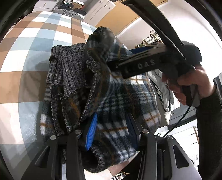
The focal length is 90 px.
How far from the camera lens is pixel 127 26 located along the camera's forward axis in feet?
4.895

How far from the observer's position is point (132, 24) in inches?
56.97

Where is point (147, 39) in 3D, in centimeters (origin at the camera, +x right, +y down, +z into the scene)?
(60.7, -91.1, 114.0)

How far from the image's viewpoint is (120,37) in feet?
5.575

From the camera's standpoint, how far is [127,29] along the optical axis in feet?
5.087

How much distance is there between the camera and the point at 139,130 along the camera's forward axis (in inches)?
3.53

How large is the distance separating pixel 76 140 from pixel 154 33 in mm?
1640

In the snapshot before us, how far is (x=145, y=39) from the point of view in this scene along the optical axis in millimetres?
1159

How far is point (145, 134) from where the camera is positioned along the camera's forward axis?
77 mm

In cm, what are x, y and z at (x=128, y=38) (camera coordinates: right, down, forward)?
(39.0, -122.5, 157.3)

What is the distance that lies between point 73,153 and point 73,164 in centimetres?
1.1

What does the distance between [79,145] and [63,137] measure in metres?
0.019

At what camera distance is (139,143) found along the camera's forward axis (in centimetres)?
7.1
